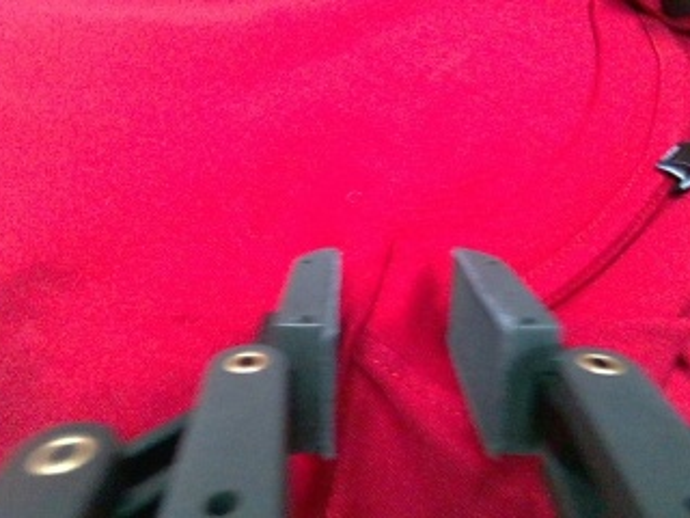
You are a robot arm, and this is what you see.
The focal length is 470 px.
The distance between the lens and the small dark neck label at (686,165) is 126 millimeters.
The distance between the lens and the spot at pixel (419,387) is 96 millimeters.
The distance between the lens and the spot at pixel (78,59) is 160 millimeters.
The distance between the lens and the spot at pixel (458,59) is 166 millimeters.
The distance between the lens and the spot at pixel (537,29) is 176 millimeters.
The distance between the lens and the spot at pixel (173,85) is 154 millimeters.
